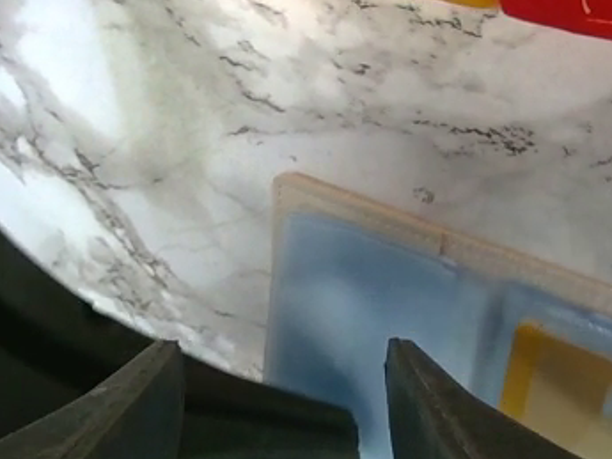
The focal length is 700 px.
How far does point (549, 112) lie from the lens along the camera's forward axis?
14.8 cm

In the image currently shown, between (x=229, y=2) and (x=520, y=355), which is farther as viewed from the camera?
(x=229, y=2)

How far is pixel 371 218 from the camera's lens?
18.8cm

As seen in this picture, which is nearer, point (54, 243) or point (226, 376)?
point (226, 376)

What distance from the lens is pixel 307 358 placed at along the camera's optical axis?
0.221 metres

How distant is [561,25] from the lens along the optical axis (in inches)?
4.23

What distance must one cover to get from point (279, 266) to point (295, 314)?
0.016m

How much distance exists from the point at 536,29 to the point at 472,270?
5.7 cm

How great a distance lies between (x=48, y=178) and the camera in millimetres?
311

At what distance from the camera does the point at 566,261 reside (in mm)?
153

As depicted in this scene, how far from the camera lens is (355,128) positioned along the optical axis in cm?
18.4

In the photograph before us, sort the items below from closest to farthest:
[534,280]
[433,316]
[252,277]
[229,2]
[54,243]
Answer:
[534,280] < [433,316] < [229,2] < [252,277] < [54,243]

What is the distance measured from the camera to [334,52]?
7.21 inches

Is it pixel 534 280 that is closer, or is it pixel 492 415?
pixel 492 415

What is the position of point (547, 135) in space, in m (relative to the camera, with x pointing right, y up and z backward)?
(0.051, 0.020, -0.149)

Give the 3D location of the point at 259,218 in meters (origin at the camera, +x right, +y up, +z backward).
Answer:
(-0.014, 0.003, -0.220)

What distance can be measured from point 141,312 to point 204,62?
4.52 inches

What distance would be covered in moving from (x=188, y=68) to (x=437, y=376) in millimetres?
146

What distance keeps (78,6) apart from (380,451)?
19.0 centimetres

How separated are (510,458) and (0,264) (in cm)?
10.5

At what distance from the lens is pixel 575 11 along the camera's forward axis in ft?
0.336

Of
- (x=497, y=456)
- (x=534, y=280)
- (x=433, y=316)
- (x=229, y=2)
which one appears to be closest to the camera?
(x=497, y=456)

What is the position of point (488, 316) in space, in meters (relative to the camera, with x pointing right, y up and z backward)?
(0.045, -0.021, -0.170)
